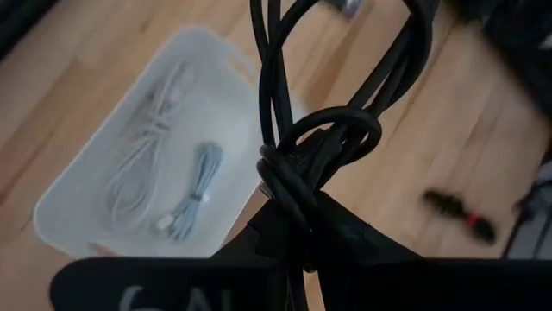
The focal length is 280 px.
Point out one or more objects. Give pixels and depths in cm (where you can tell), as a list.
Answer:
- small pale grey cable (194, 194)
- wrapped waist (289, 187): 9.0 cm
- white cable (141, 164)

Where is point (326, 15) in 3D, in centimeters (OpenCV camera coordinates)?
(6.2, -18.3, 35.8)

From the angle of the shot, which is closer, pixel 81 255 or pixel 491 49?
pixel 81 255

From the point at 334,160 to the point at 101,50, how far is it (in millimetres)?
270

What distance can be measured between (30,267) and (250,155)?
227 mm

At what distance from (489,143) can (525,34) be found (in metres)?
0.19

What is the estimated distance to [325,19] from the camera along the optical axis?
14.06 inches

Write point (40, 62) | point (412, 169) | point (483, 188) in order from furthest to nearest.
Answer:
point (483, 188), point (412, 169), point (40, 62)

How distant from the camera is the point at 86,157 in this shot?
0.859ft

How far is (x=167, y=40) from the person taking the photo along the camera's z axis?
28.5 cm

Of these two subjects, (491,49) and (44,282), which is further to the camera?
(491,49)

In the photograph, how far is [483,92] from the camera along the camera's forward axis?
479 mm

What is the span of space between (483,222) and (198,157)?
1.583 ft

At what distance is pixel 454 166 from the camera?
454 mm

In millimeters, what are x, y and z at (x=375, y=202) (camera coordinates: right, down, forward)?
(138, 62, 394)

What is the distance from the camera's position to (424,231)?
1.417 feet

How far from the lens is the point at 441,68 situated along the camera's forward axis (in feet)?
1.44

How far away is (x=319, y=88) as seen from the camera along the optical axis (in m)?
0.36
